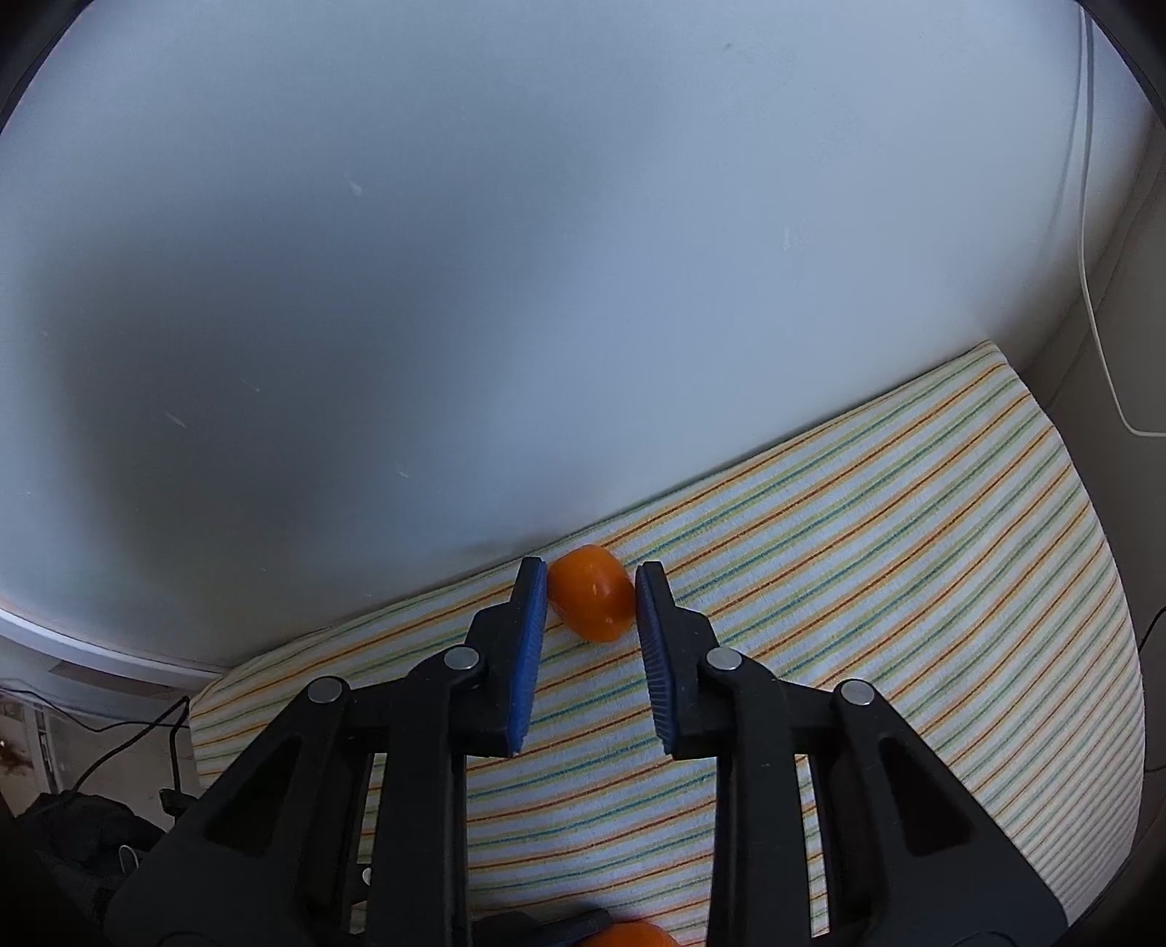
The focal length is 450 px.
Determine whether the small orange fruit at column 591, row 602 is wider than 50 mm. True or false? False.
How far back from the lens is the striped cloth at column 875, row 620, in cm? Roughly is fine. Approximately 10 cm.
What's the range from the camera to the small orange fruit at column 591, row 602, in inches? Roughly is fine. Approximately 4 in.
